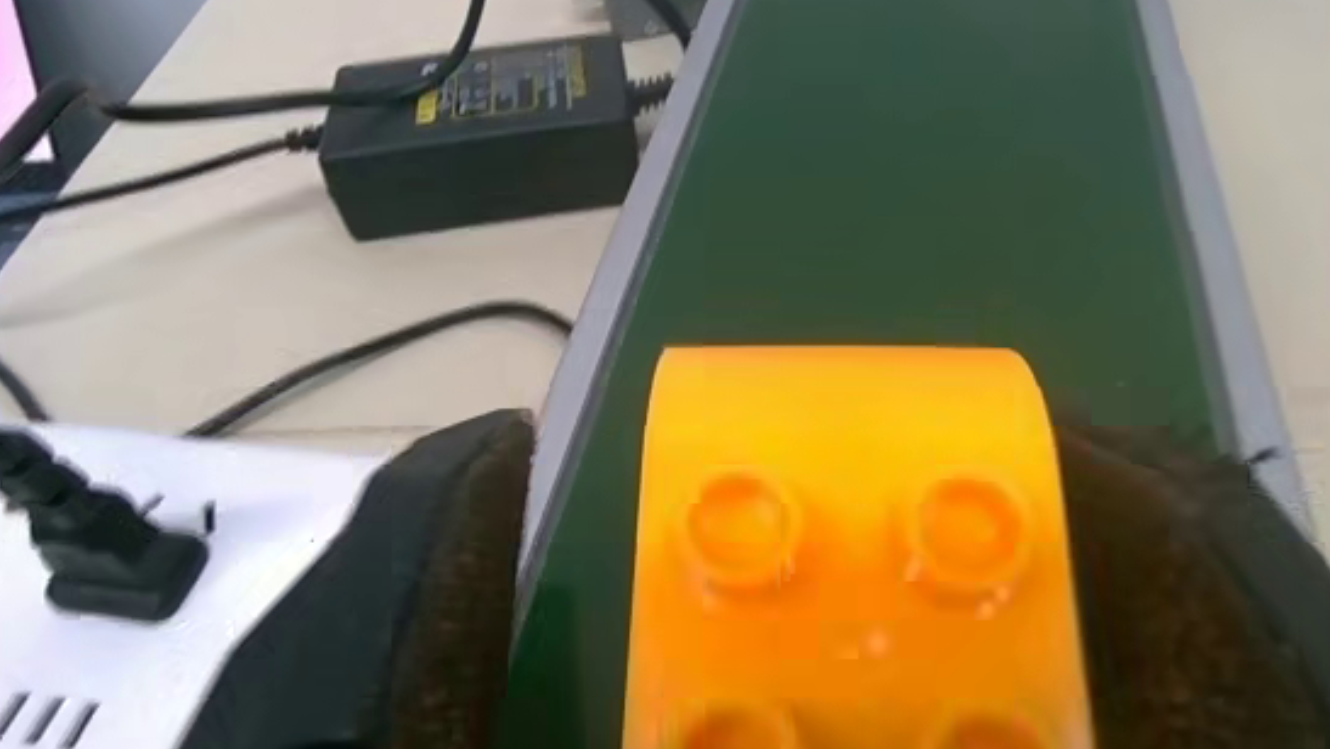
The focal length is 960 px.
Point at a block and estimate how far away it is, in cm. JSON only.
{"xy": [852, 633], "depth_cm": 7.5}
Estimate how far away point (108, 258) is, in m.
0.313
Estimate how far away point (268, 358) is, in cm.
27.3
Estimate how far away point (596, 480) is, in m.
0.126
